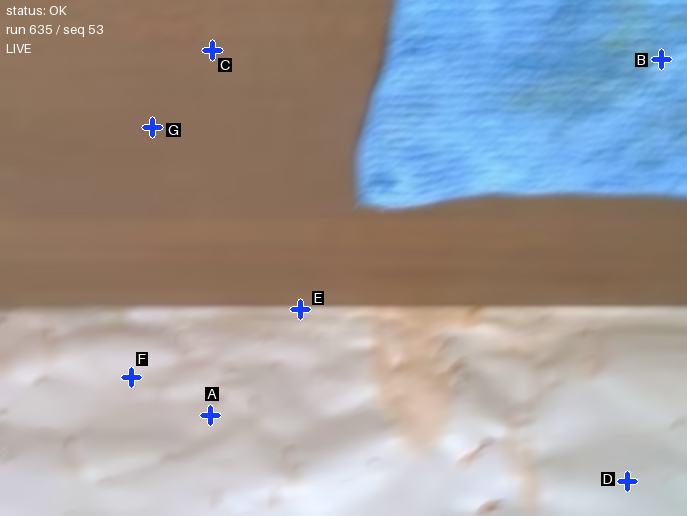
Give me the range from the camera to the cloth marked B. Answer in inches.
about 14.5 inches
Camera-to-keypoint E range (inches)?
about 24.8 inches
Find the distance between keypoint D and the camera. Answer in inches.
about 23.6 inches
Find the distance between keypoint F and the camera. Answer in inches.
about 23.1 inches
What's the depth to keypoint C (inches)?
about 13.5 inches
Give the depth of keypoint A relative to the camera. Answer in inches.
about 23.0 inches
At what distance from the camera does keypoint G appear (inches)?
about 15.5 inches
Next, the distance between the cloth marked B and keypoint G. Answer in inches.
about 10.2 inches
